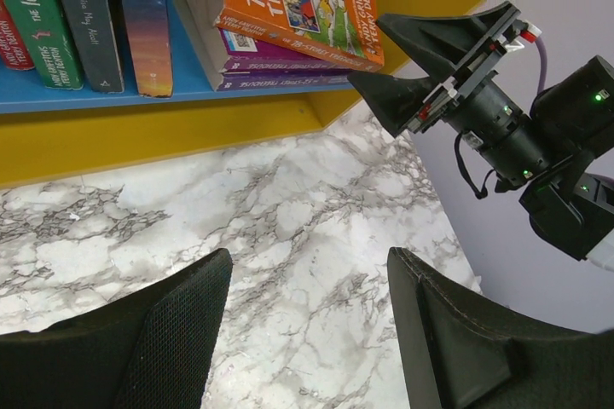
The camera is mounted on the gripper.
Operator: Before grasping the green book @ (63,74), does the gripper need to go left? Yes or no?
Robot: yes
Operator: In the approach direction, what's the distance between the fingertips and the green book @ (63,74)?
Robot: 14.3 centimetres
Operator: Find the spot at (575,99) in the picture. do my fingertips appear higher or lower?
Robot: lower
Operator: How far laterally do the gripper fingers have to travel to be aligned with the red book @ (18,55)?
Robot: 18.7 centimetres to the left
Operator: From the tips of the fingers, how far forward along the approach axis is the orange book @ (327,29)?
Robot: 28.6 centimetres
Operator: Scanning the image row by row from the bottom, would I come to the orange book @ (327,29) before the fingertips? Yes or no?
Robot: no
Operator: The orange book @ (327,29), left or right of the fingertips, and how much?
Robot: 1.0 centimetres to the right
